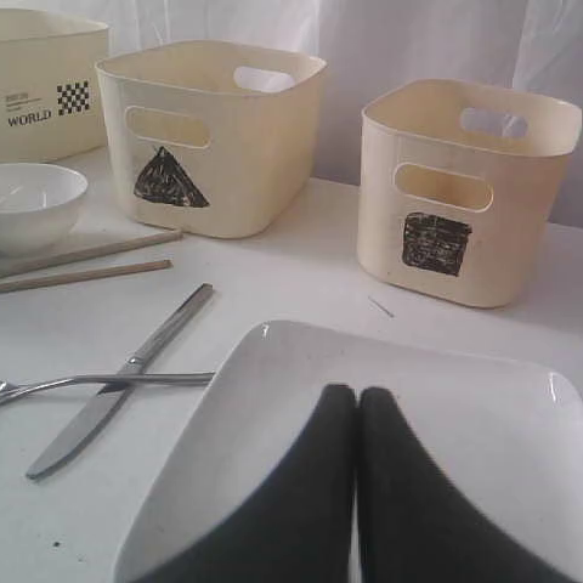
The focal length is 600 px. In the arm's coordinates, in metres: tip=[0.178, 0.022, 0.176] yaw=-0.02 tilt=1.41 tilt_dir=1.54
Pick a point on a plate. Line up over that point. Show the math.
Plate: at (480, 419)
Going straight down, the gripper lands: below the image
Offset right in the image: about 0.095 m
Offset up in the image: about 0.199 m
Image right, in the arm's axes = (cos(yaw), sin(yaw)) = (cos(-0.02), sin(-0.02)) = (1.000, -0.020)
Image up, in the arm's axes = (-sin(yaw), cos(yaw)) = (0.020, 1.000)
Move = offset right * image right + offset up * image up = 0.095 * (1.000, -0.020) + 0.199 * (0.020, 1.000) = (0.099, 0.197) m
Goal = tip + move = (0.178, 0.022) + (0.099, 0.197) = (0.277, 0.219) m
Distance to move = sqrt(0.099^2 + 0.197^2) = 0.220 m
Lined up to begin with (within 0.02 m)? 0.220 >= 0.02, so no
